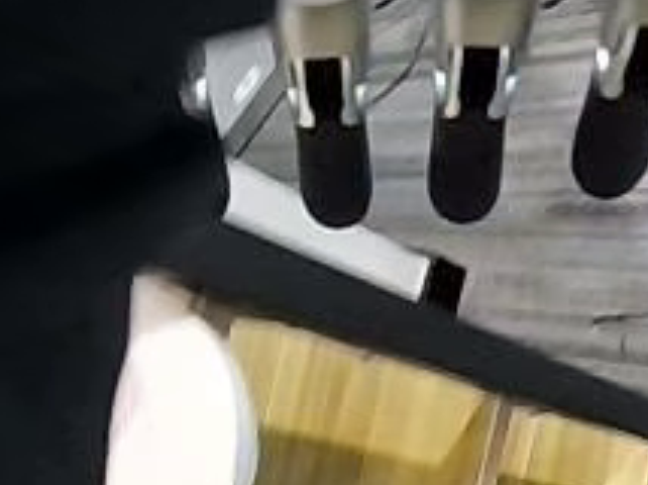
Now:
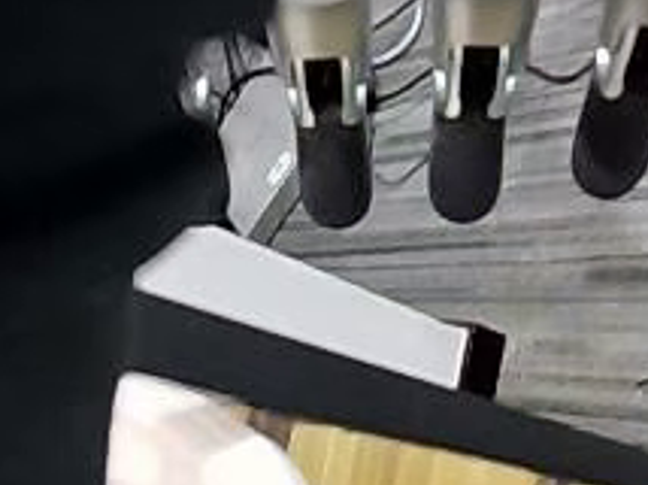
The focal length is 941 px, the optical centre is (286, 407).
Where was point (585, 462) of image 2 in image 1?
[535, 383]
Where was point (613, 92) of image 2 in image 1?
on the gripper
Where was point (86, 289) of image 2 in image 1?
on the gripper
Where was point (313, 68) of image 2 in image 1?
on the gripper
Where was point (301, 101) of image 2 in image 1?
on the gripper
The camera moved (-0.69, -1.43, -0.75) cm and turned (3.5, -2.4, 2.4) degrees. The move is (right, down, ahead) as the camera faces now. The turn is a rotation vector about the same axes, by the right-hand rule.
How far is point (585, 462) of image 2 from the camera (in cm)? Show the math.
In image 1: (535, 383)
Lens distortion: small
Corrected for the turn = (535, 383) rotated by (-3.5, 2.4, -2.4) degrees = (578, 429)
Parallax in y = 429 - 462 = -33 px
Pixels from centre = 429 - 407 = 22 px
Depth = (focal length * move down - pixels from centre * move ahead) / parallax = (941 * (-1.43) - 22 * (-0.75)) / (-33) = (-1345.63 - (-16.5)) / (-33) = -1329.13 / (-33) = 40.3 cm
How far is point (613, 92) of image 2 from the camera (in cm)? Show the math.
In image 1: it moves with the camera, so can't triangulate
Depth by eye: about 16.4 cm
